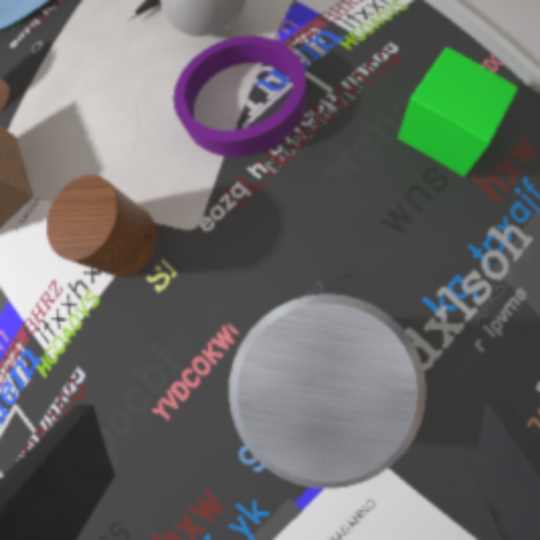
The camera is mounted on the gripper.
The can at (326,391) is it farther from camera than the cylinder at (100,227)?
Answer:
no
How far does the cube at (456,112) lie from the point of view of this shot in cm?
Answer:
roughly 21.6 cm
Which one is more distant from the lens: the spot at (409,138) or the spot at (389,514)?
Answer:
the spot at (409,138)
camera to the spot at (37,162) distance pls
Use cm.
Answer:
roughly 31.4 cm
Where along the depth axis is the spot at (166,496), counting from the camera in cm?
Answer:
roughly 25.0 cm
